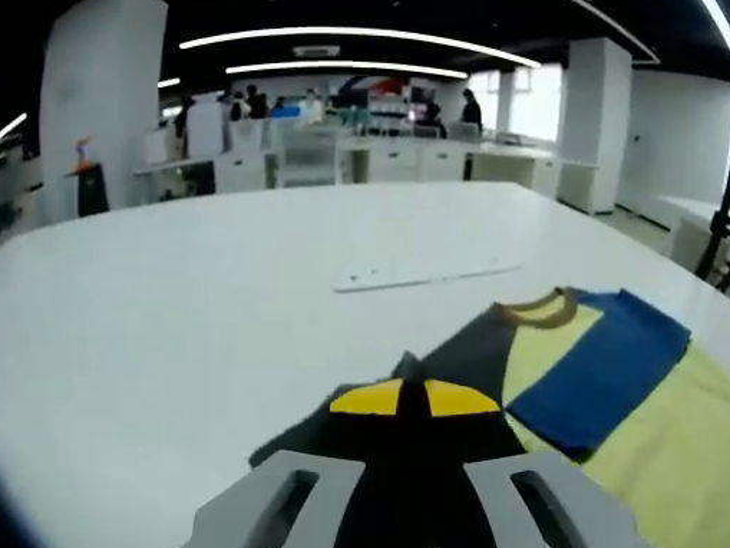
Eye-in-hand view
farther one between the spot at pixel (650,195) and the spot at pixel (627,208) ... spot at pixel (627,208)
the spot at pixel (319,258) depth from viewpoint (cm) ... 48
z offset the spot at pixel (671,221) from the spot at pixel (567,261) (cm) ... 217
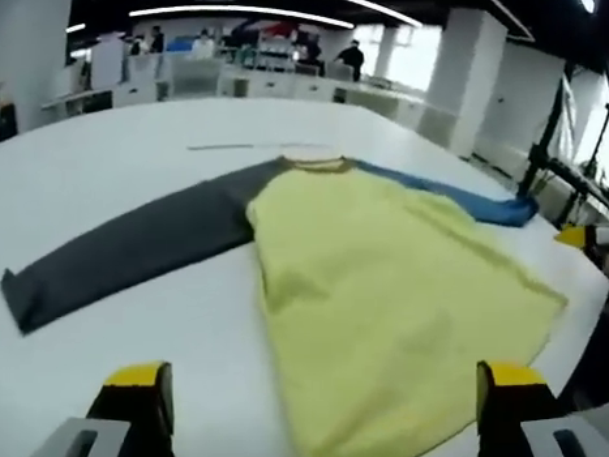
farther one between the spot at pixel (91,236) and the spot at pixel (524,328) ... spot at pixel (91,236)
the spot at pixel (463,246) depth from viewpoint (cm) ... 31
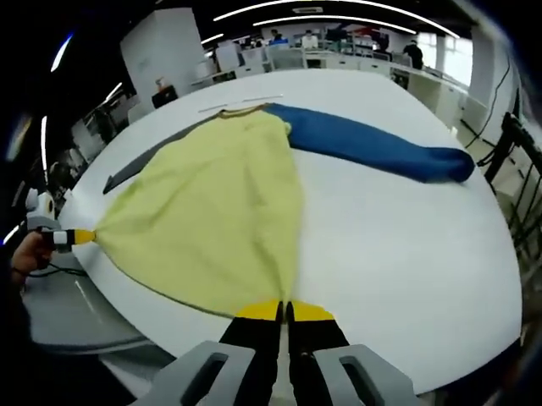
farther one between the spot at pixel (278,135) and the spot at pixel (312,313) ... spot at pixel (278,135)
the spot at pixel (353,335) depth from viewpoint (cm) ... 11
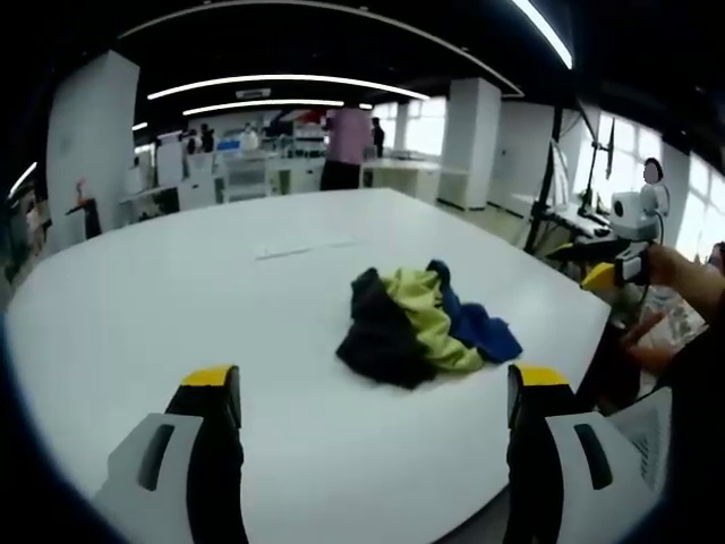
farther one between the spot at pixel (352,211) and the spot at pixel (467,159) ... spot at pixel (467,159)
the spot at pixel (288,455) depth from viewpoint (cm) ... 17
